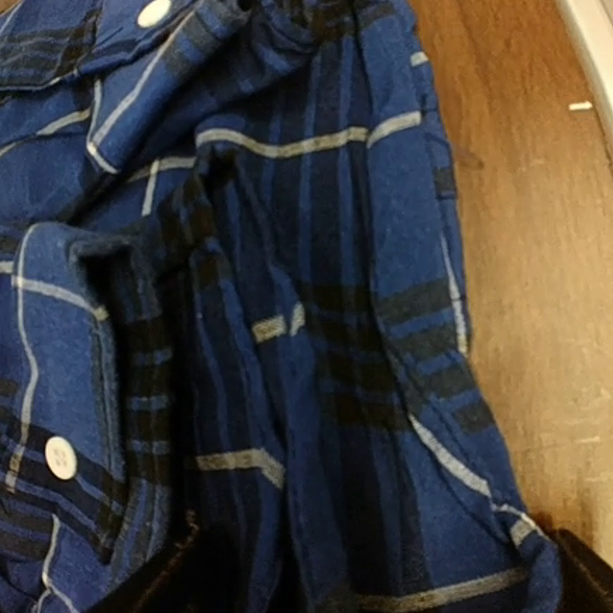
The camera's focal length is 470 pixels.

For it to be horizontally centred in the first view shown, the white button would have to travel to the right.
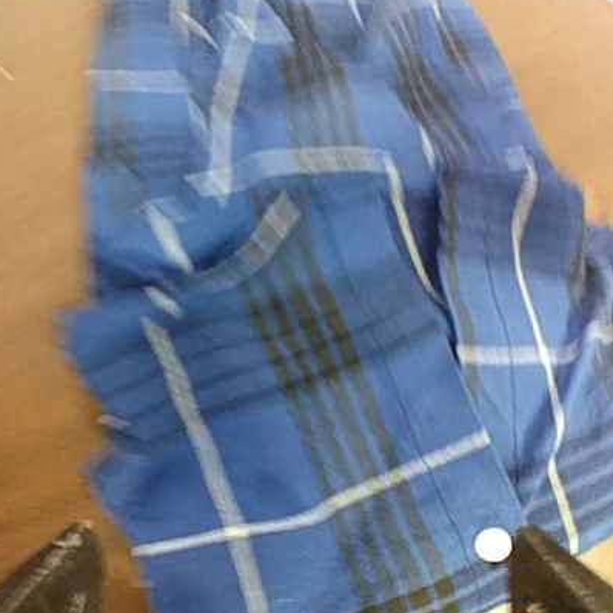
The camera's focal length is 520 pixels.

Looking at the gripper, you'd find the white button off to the right in this shot.
